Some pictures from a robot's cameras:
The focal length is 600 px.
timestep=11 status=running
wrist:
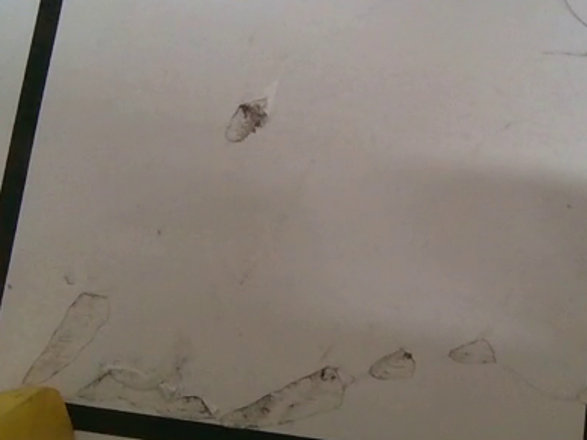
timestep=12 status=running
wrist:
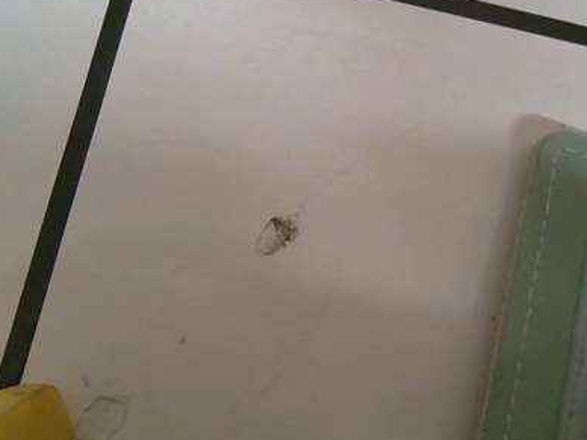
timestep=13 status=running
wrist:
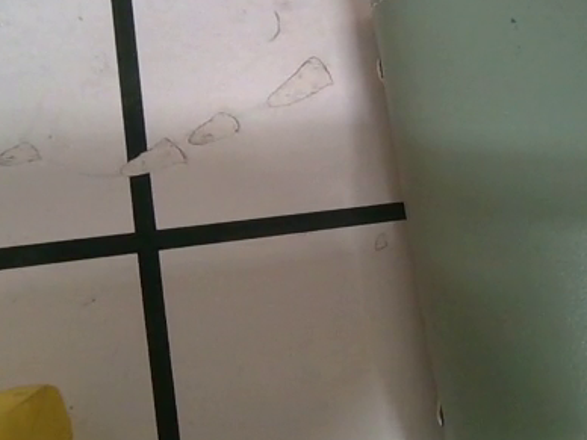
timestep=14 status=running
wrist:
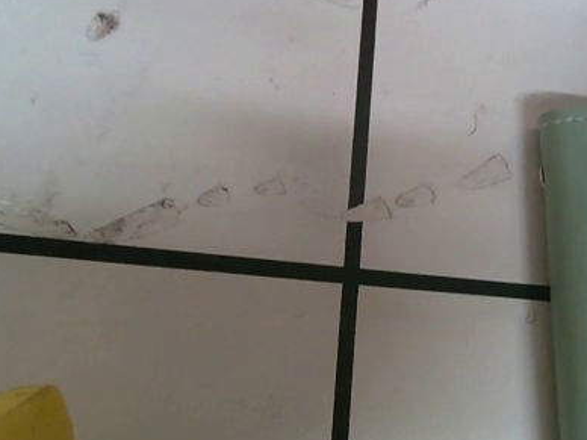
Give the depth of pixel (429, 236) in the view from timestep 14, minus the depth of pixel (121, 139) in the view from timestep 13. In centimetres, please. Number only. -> 2.7
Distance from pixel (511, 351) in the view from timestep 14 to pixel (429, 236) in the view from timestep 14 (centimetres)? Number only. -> 3.6
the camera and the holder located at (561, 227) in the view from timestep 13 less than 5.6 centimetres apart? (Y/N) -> N
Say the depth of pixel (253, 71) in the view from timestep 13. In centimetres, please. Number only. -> 12.5
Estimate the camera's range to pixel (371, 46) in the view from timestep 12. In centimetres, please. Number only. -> 10.7
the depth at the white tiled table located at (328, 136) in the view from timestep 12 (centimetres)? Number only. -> 10.5
